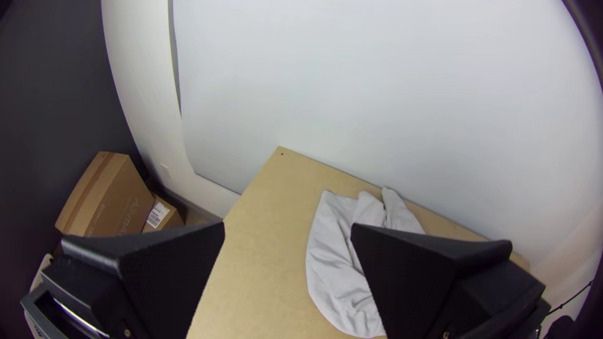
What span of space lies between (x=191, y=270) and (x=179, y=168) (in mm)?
1127

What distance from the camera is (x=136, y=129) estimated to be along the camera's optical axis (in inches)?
39.90

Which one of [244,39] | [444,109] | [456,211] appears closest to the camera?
[444,109]

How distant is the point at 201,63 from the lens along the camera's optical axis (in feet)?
1.765

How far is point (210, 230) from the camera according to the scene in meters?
0.087

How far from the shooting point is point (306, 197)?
52.9cm

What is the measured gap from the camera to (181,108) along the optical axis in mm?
712

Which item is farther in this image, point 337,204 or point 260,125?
point 260,125

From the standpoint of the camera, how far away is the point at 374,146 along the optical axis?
51.4 centimetres

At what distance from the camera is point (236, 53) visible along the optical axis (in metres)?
0.480

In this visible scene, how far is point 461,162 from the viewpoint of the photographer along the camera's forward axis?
42.6cm

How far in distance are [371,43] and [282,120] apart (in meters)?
0.310

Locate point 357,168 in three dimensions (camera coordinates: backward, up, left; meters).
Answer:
(-0.585, 0.009, -0.194)

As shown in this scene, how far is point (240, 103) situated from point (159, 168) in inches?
36.46

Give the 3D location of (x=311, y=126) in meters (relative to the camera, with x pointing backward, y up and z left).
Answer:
(-0.551, 0.117, -0.062)

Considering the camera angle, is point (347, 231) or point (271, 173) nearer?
point (347, 231)

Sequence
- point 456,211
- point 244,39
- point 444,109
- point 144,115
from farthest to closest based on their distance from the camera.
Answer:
point 144,115
point 456,211
point 244,39
point 444,109

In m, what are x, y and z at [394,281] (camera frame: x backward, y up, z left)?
(-0.064, -0.040, -0.039)

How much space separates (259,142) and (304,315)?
0.504 m

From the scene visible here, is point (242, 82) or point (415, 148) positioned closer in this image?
point (415, 148)

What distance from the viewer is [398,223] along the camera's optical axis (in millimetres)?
507

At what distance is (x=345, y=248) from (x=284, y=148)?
33.9cm

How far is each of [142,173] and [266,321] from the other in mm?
1417
